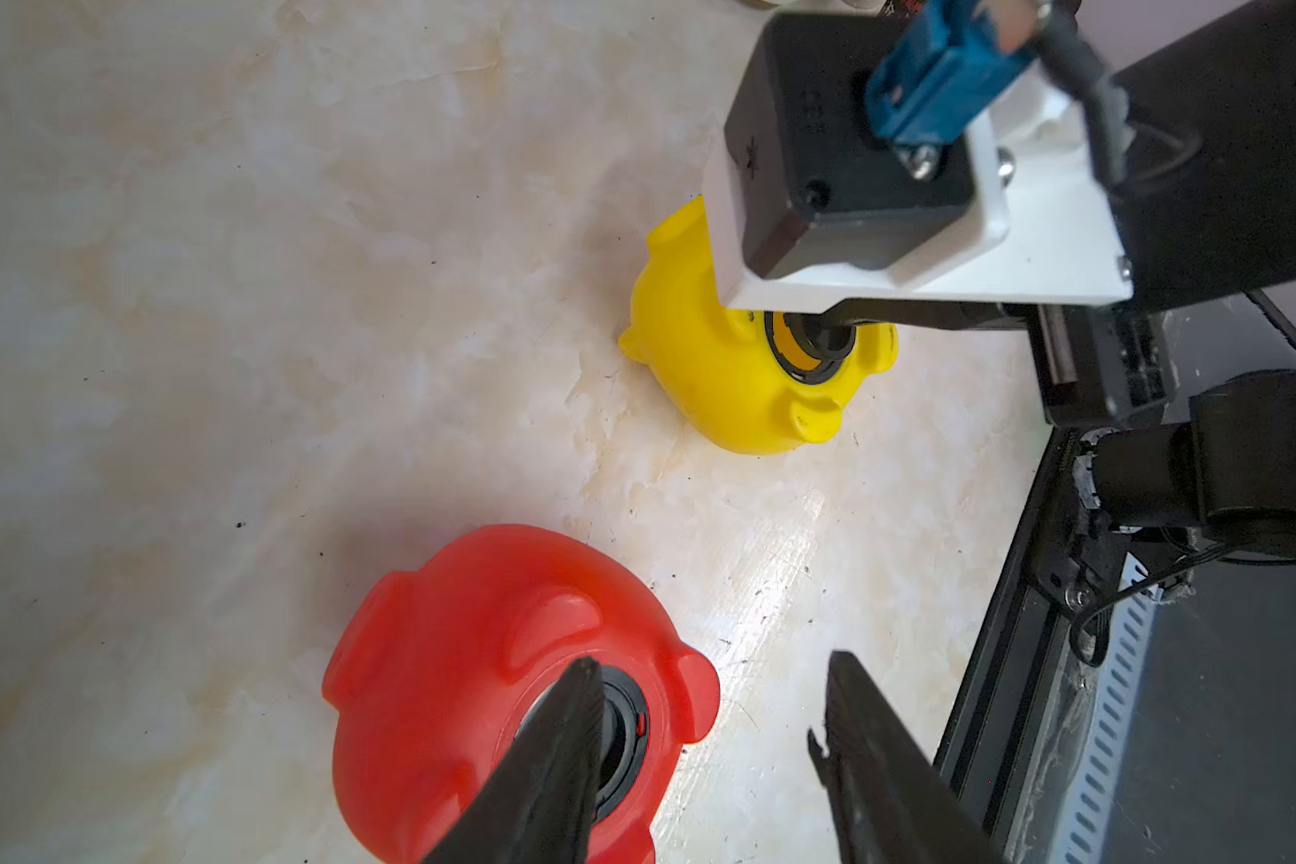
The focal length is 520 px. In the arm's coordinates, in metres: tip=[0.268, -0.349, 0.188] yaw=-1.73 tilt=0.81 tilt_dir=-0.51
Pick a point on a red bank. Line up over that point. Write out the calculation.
Red bank: pixel (457, 672)
Going straight down, the gripper lands at: (623, 629)
Gap right in the image ≈ -0.048 m
Gap up in the image ≈ -0.008 m
Image right, in the arm's axes = (cos(yaw), sin(yaw)) = (cos(-1.73), sin(-1.73)) = (-0.159, -0.987)
Image up, in the arm's axes = (-sin(yaw), cos(yaw)) = (0.987, -0.159)
Move = gap right × image right + gap up × image up = -0.048 × (-0.159, -0.987) + (-0.008) × (0.987, -0.159) = (0.000, 0.049) m
Goal = tip + move = (0.268, -0.349) + (0.000, 0.049) = (0.268, -0.300) m
Length of the move = √(0.000² + 0.049²) = 0.049 m
Lined up to begin with (within 0.02 m)? 0.049 ≥ 0.02, so no
